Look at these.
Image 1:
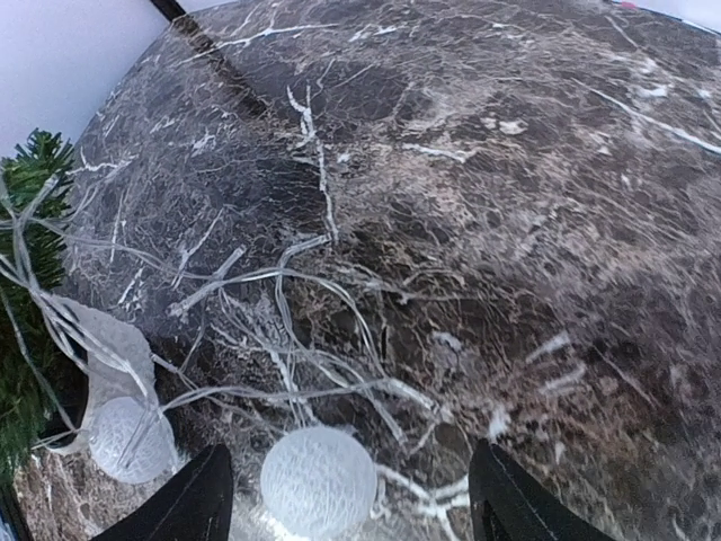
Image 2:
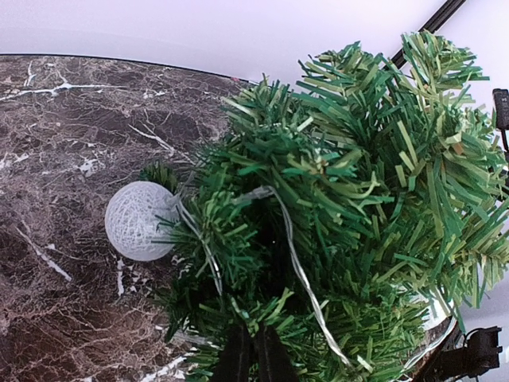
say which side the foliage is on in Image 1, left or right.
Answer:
Left.
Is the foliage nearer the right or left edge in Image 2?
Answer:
Right.
